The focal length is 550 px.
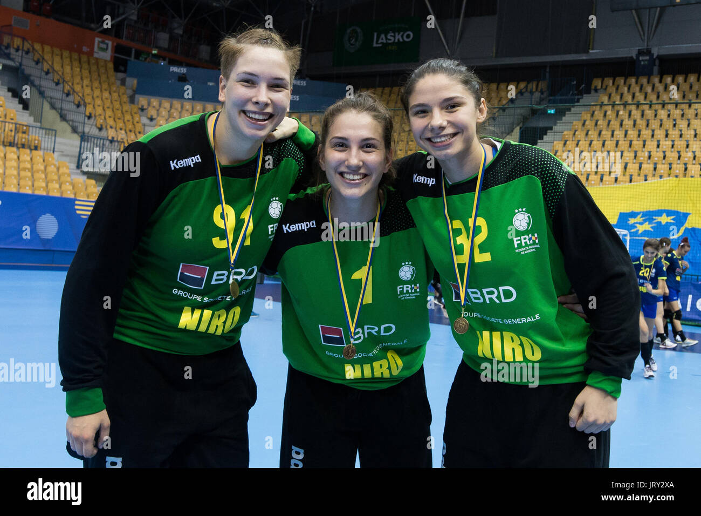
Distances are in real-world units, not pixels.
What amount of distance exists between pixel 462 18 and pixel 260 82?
67.7 ft

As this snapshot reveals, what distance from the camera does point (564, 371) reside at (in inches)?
73.6

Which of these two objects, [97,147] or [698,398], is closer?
[698,398]

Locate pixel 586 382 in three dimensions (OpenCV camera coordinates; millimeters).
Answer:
(784, 413, 1836)

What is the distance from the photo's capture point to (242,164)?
6.88ft

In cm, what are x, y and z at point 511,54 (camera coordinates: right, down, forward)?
(572, -718, 1956)

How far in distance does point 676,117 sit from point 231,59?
1608 centimetres

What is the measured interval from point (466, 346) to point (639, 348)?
0.58m

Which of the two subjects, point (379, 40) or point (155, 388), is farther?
point (379, 40)

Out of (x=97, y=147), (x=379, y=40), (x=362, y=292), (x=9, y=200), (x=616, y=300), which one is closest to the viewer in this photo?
(x=616, y=300)

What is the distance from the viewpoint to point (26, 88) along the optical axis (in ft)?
54.3

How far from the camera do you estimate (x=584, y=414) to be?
177cm

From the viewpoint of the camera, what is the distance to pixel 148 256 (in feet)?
6.68

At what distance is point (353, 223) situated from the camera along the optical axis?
2.26 meters

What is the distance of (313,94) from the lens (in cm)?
2078

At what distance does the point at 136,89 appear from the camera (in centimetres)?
2009

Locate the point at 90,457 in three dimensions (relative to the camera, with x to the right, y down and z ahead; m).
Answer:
(-0.90, 0.69, 1.92)

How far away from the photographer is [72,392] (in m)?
1.79

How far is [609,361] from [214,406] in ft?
4.60

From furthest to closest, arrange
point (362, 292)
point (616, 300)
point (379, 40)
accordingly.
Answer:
point (379, 40), point (362, 292), point (616, 300)

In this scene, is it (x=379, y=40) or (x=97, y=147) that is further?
(x=379, y=40)

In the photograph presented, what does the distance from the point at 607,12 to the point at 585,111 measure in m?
4.18

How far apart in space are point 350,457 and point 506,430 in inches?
25.0
